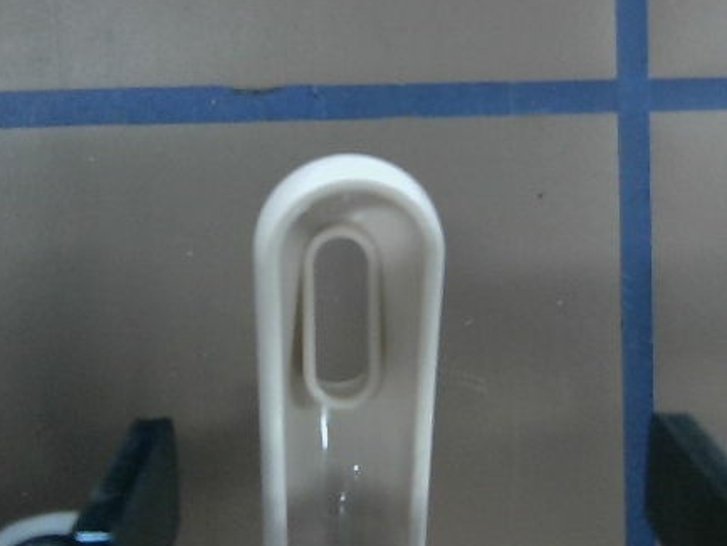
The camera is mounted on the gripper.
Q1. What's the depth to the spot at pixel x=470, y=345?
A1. roughly 231 mm

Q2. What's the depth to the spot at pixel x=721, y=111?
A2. roughly 233 mm

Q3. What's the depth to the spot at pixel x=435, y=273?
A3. roughly 228 mm

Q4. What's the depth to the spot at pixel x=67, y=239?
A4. roughly 214 mm

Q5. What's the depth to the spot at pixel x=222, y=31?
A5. roughly 213 mm

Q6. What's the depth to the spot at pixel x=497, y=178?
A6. roughly 227 mm

